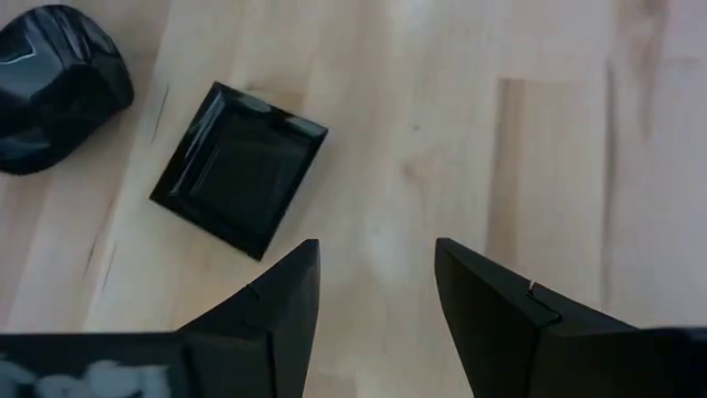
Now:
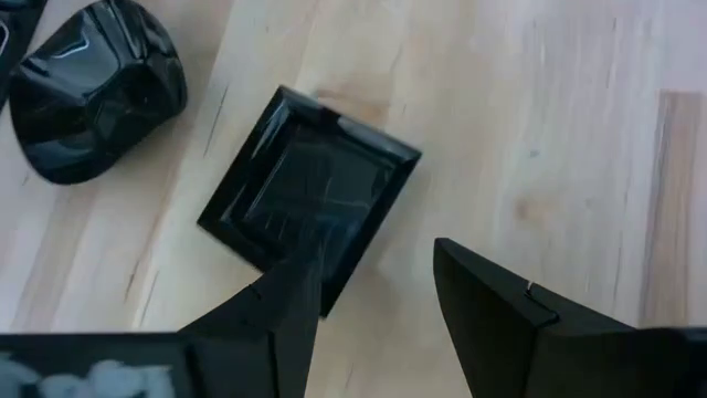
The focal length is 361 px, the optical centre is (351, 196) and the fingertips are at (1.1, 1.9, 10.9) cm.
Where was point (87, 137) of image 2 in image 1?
[38, 133]
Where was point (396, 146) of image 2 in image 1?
[310, 125]
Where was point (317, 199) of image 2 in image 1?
[250, 173]
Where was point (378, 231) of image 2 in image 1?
[296, 194]
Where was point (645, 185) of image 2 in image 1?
[489, 150]
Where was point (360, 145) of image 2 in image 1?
[282, 127]
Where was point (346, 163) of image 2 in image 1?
[272, 142]
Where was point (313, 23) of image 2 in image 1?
[242, 27]
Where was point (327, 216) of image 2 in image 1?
[259, 185]
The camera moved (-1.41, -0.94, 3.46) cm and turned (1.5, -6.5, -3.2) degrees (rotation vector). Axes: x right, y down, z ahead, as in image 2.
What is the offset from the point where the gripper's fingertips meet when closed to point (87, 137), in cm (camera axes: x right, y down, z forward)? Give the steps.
Match in image 1: (38, 133)
Lens distortion: small
Without the rotation = (38, 133) rotated by (-1.5, 6.5, 3.2) degrees = (108, 133)
Disparity in x = 108 - 87 = 21 px
Pixels from centre = 108 - 351 = -243 px
Depth = (focal length * move right - pixels from centre * move ahead) / disparity = (361 * (-1.41) - (-243) * 3.46) / 21 = (-509.01 - (-840.78)) / 21 = 331.77 / 21 = 15.8 cm
Right of the camera = (x - centre x) * depth / focal length = (87 - 351) * 15.8 / 361 = -11.6 cm
Down from the camera = (y - centre y) * depth / focal length = (137 - 196) * 15.8 / 361 = -2.6 cm
Offset = (right, down, depth) - fingertips = (-11.6, -2.6, 15.8) - (1.1, 1.9, 10.9) = (-12.7, -4.5, 4.9) cm
Would the fingertips close on that exact spot? no
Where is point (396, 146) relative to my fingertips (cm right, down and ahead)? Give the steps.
Match in image 1: (310, 125)
Lens distortion: small
Without the rotation = (310, 125) rotated by (-1.5, 6.5, 3.2) degrees = (355, 134)
Disparity in x = 355 - 396 = -41 px
Pixels from centre = 355 - 351 = 4 px
Depth = (focal length * move right - pixels from centre * move ahead) / disparity = (361 * (-1.41) - 4 * 3.46) / (-41) = (-509.01 - 13.84) / (-41) = -522.85 / (-41) = 12.8 cm
Right of the camera = (x - centre x) * depth / focal length = (396 - 351) * 12.8 / 361 = 1.6 cm
Down from the camera = (y - centre y) * depth / focal length = (146 - 196) * 12.8 / 361 = -1.8 cm
Offset = (right, down, depth) - fingertips = (1.6, -1.8, 12.8) - (1.1, 1.9, 10.9) = (0.5, -3.7, 1.9) cm
Would the fingertips close on that exact spot? no
